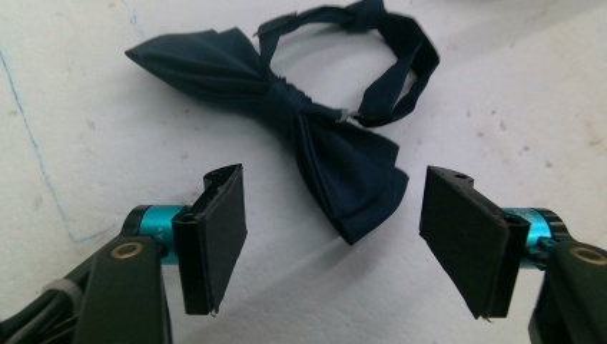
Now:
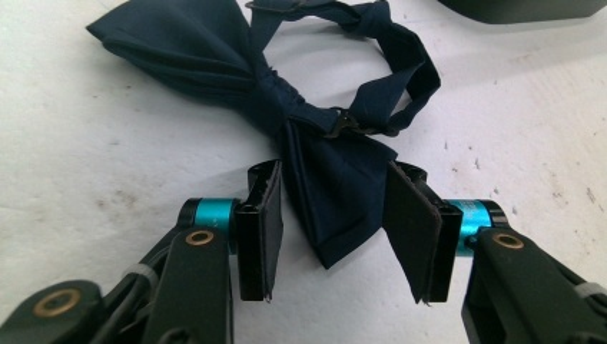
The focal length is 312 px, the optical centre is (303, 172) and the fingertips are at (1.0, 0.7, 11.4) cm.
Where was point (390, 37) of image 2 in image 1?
[388, 26]
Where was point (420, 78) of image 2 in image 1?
[421, 57]
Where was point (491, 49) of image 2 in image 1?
[504, 13]
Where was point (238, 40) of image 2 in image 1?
[250, 60]
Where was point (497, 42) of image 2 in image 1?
[508, 5]
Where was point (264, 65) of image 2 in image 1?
[273, 75]
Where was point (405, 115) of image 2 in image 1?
[410, 99]
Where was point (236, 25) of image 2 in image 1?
[248, 51]
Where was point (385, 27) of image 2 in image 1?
[382, 18]
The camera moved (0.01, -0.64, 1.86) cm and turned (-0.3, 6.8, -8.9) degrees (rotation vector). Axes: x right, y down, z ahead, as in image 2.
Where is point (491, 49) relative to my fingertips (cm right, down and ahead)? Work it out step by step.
In image 1: (504, 13)
Lens distortion: small
Corrected for the turn = (504, 13) rotated by (0.3, -6.8, 8.9) degrees = (476, 50)
Parallax in x = 476 − 491 = -15 px
Pixels from centre = 476 − 303 = 173 px
Depth = (focal length × move right − pixels from centre × move ahead) / parallax = (312 × 0.01 − 173 × 1.86) / (-15) = (3.12 − 321.78) / (-15) = -318.66 / (-15) = 21.2 cm
Right of the camera ≈ 12.9 cm
Down from the camera ≈ -8.5 cm
From the fingertips = (right, down, depth) − fingertips = (12.9, -8.5, 21.2) − (1.0, 0.7, 11.4) = (11.9, -9.2, 9.8) cm
Between the fingers? no
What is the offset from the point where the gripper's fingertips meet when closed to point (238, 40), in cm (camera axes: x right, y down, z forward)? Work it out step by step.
In image 1: (250, 60)
Lens distortion: small
Corrected for the turn = (250, 60) rotated by (0.3, -6.8, 8.9) degrees = (230, 45)
Parallax in x = 230 − 238 = -8 px, too small to triangulate
Estimated depth ≈ 10.3 cm
Right of the camera = (x − centre x) × depth / focal length = (238 − 303) × 10.3 / 312 = -2.1 cm
Down from the camera = (y − centre y) × depth / focal length = (40 − 172) × 10.3 / 312 = -4.4 cm
From the fingertips = (right, down, depth) − fingertips = (-2.1, -4.4, 10.3) − (1.0, 0.7, 11.4) = (-3.1, -5.1, -1.1) cm
Between the fingers? no
